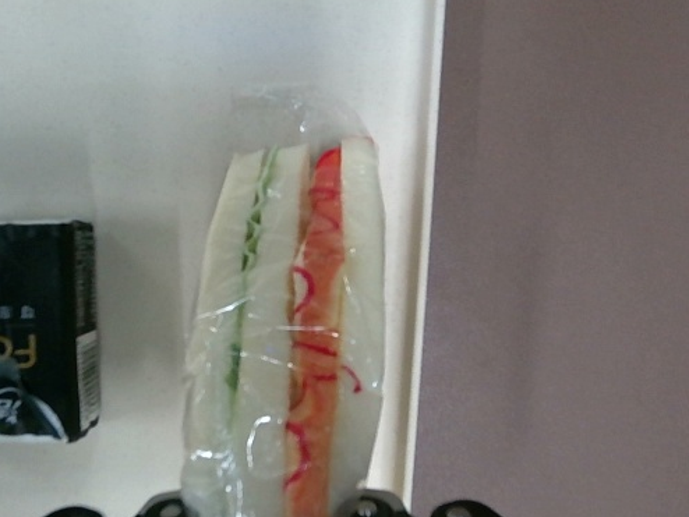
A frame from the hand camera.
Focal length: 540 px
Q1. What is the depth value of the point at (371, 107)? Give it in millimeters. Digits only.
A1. 204

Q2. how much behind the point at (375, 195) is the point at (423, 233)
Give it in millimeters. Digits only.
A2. 45

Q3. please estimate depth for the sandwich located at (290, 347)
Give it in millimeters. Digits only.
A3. 127

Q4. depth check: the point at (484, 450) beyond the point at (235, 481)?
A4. Yes.

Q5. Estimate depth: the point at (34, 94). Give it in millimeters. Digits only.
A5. 189

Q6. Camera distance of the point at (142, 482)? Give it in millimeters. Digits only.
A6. 197

